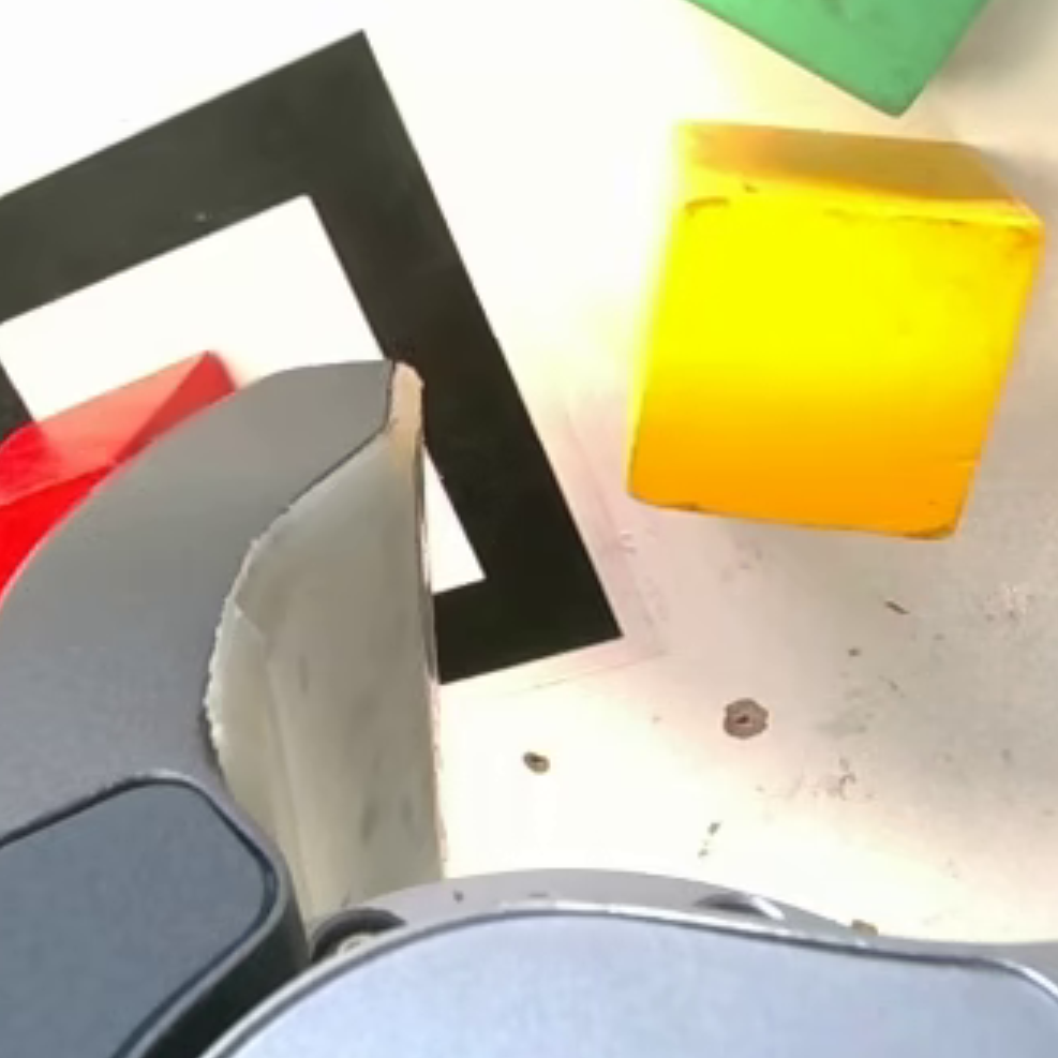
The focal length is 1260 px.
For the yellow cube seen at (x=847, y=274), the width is 4 centimeters.
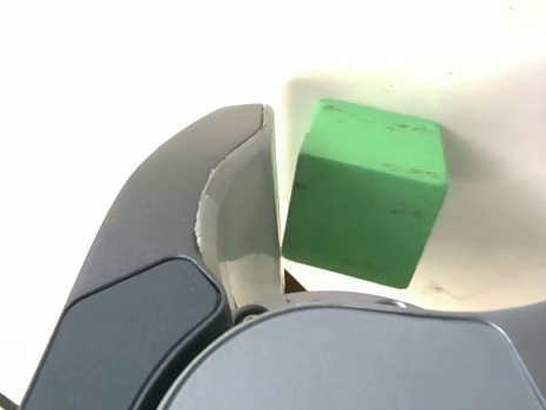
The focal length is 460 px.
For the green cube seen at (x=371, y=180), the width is 4 centimeters.
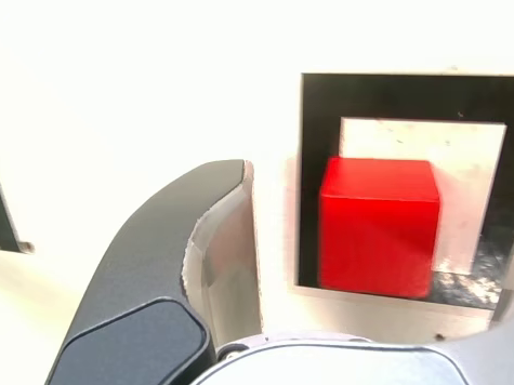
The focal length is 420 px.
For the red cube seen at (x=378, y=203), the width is 4 centimeters.
